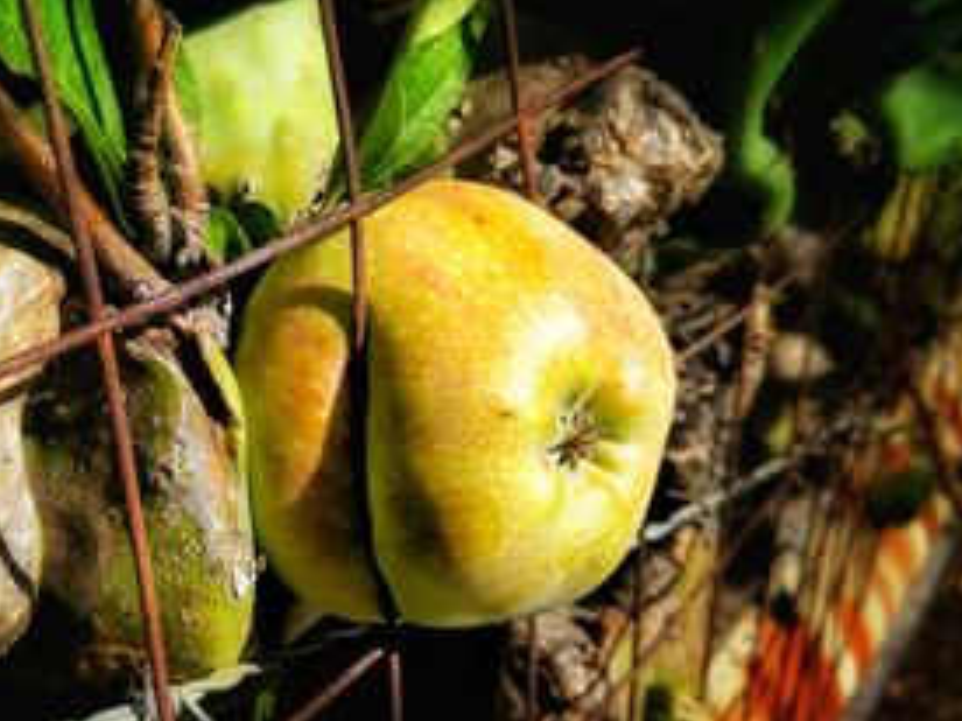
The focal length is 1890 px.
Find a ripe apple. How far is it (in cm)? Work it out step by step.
Location: (453, 414)
Opposite edges: (306, 600), (589, 246)
Size in pixels = sqrt((589 - 306)^2 + (600 - 246)^2) = 453 px
Physical size: about 7.9 cm
Depth = focal length * physical size / size in pixels = 1890 * 7.9 / 453 = 33.0 cm
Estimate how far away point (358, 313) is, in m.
0.318
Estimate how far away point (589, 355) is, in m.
0.338
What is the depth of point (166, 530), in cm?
31.1
